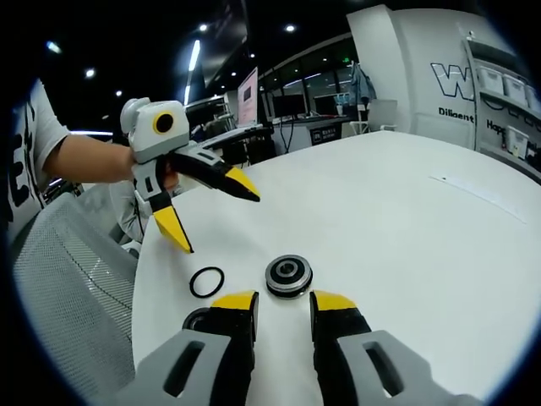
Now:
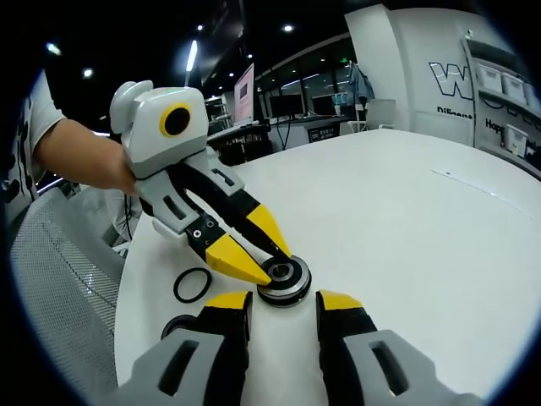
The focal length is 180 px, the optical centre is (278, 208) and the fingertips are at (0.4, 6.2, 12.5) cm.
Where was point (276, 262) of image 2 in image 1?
[283, 261]
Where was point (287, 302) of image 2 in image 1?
[292, 294]
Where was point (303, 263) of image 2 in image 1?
[305, 262]
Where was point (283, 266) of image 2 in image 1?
[289, 264]
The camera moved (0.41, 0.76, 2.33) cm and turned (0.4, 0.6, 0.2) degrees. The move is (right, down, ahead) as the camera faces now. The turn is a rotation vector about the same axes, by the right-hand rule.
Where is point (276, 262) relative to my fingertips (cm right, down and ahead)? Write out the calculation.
Same point in image 1: (283, 261)
Lens distortion: small
Corrected for the turn = (283, 261) rotated by (-0.4, -0.6, -0.2) degrees = (281, 262)
Shift in x = 281 - 276 = 5 px, too small to triangulate
Depth by eye ≈ 13.6 cm
Right of the camera = (x - centre x) · depth / focal length = (276 - 278) · 13.6 / 180 = -0.2 cm
Down from the camera = (y - centre y) · depth / focal length = (262 - 208) · 13.6 / 180 = 4.1 cm
Offset = (right, down, depth) - fingertips = (-0.2, 4.1, 13.6) - (0.4, 6.2, 12.5) = (-0.6, -2.1, 1.1) cm
Would the fingertips close on that exact spot? no
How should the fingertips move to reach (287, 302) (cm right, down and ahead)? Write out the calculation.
Same point in image 1: (292, 294)
Lens distortion: small
Corrected for the turn = (292, 294) rotated by (-0.4, -0.6, -0.2) degrees = (290, 295)
Shift in y = 295 - 302 = -7 px, too small to triangulate
Depth by eye ≈ 11.5 cm
Right of the camera ≈ 0.7 cm
Down from the camera ≈ 6.7 cm
Offset = (right, down, depth) - fingertips = (0.7, 6.7, 11.5) - (0.4, 6.2, 12.5) = (0.3, 0.5, -1.0) cm
Would the fingertips close on that exact spot? yes
